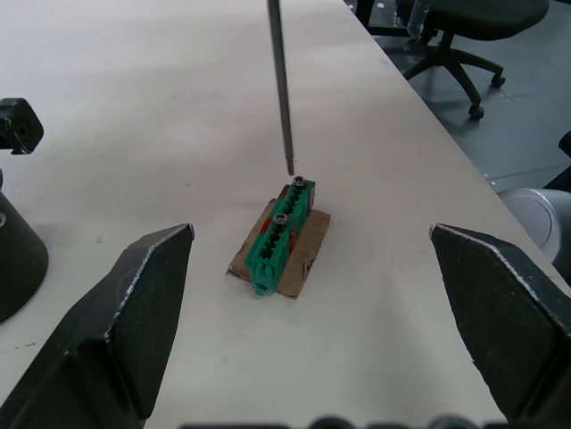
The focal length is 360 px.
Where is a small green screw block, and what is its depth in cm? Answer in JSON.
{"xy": [274, 243], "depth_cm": 12.7}
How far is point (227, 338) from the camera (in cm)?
11.4
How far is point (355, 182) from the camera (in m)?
0.164
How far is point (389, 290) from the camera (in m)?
0.126
